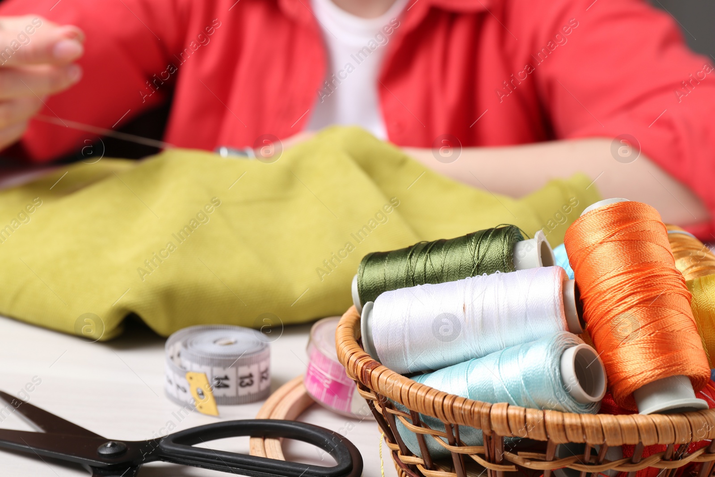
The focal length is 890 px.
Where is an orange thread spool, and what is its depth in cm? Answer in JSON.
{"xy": [634, 299], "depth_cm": 28.5}
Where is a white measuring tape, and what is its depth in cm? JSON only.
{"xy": [219, 363], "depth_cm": 37.2}
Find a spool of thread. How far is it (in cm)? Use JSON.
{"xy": [468, 318], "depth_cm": 29.7}
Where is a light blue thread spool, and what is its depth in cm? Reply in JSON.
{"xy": [518, 382], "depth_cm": 27.6}
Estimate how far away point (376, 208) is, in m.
0.466
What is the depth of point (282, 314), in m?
0.434
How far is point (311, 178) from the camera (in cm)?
48.9
